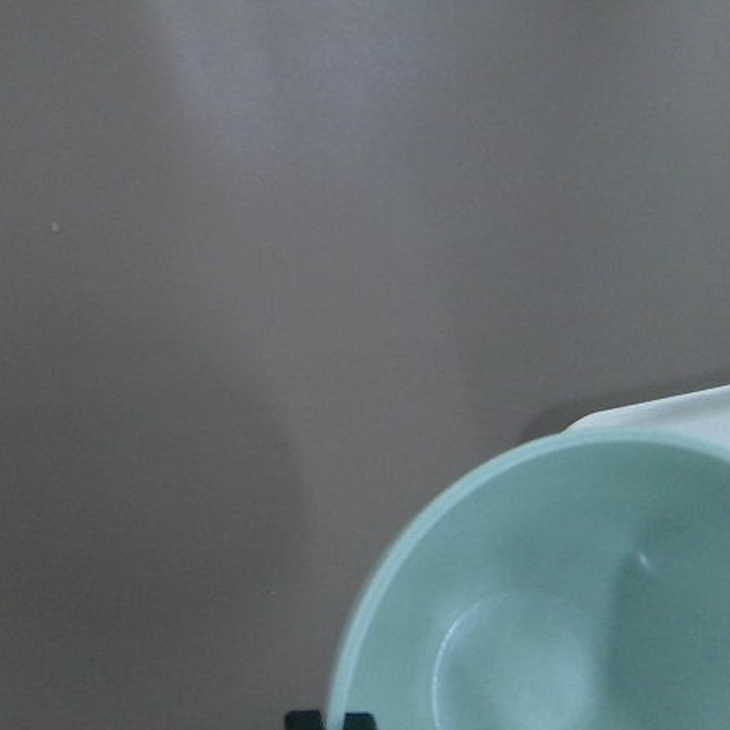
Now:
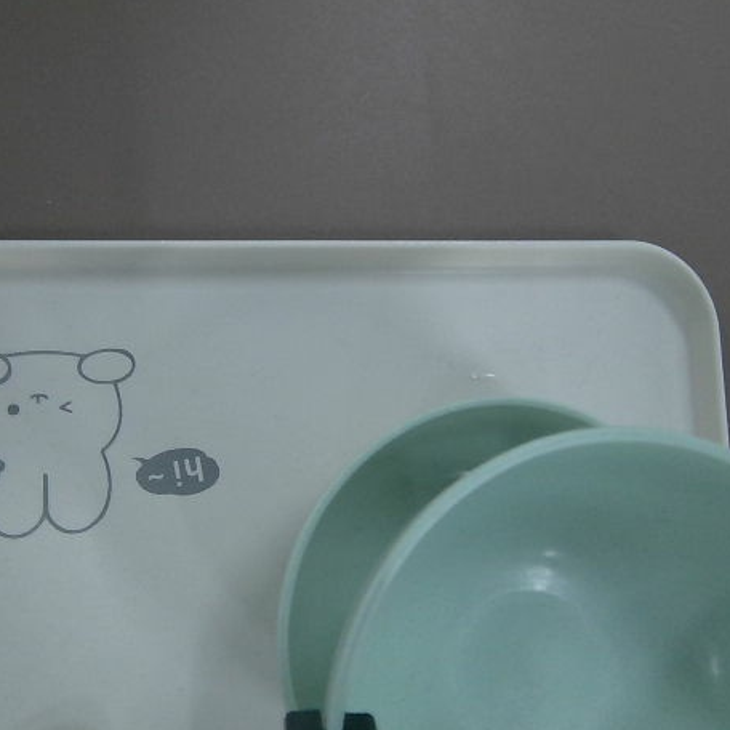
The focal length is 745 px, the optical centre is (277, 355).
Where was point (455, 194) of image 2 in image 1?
out of view
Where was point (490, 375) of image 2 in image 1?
out of view
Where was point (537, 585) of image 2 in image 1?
out of view
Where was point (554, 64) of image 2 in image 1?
out of view
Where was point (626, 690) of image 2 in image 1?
out of view
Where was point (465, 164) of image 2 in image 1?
out of view
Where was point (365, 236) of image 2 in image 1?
out of view
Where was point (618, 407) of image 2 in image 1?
out of view
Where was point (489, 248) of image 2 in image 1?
out of view
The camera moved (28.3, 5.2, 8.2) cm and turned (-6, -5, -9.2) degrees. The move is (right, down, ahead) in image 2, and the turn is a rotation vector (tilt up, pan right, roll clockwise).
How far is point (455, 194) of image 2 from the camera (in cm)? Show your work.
Match in image 1: out of view, so can't triangulate
Depth ~ 28.3 cm
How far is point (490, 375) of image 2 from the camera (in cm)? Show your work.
Match in image 1: out of view, so can't triangulate
Depth ~ 27.7 cm
